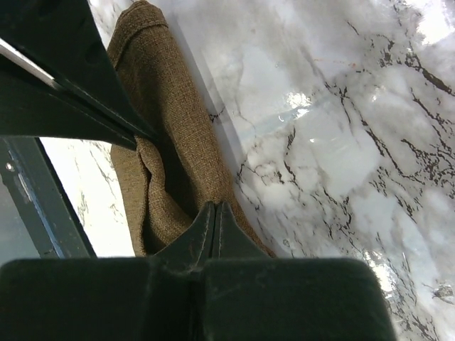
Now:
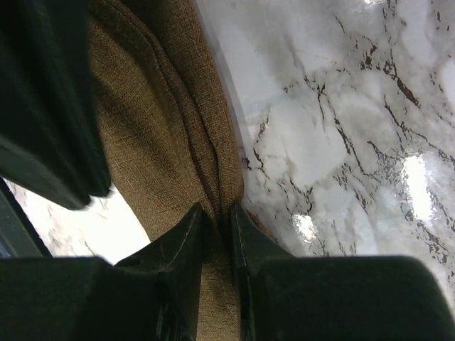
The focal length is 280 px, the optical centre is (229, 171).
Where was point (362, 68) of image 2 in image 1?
[382, 65]
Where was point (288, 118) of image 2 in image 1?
[315, 127]
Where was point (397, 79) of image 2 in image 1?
[422, 69]
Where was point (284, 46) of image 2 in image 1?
[302, 58]
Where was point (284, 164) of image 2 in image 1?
[315, 174]
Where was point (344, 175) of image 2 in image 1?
[381, 180]
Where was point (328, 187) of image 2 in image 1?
[365, 195]
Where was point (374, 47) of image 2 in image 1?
[391, 42]
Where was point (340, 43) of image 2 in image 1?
[356, 45]
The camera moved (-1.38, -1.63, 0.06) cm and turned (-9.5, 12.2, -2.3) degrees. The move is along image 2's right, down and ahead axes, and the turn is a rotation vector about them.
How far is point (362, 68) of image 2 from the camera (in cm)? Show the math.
In image 1: (382, 65)
Lens distortion: small
Corrected for the turn = (382, 65) rotated by (9.5, -12.2, 2.3) degrees = (325, 26)
Parallax in y = 26 - 68 = -42 px
Pixels from centre = 26 - 171 = -145 px
Depth = (focal length * move down - pixels from centre * move ahead) / parallax = (280 * (-1.63) - (-145) * 0.06) / (-42) = (-456.4 - (-8.7)) / (-42) = -447.7 / (-42) = 10.7 cm
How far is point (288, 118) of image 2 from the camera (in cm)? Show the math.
In image 1: (315, 127)
Lens distortion: small
Corrected for the turn = (315, 127) rotated by (9.5, -12.2, 2.3) degrees = (257, 83)
Parallax in y = 83 - 118 = -35 px
Pixels from centre = 83 - 171 = -88 px
Depth = (focal length * move down - pixels from centre * move ahead) / parallax = (280 * (-1.63) - (-88) * 0.06) / (-35) = (-456.4 - (-5.28)) / (-35) = -451.12 / (-35) = 12.9 cm
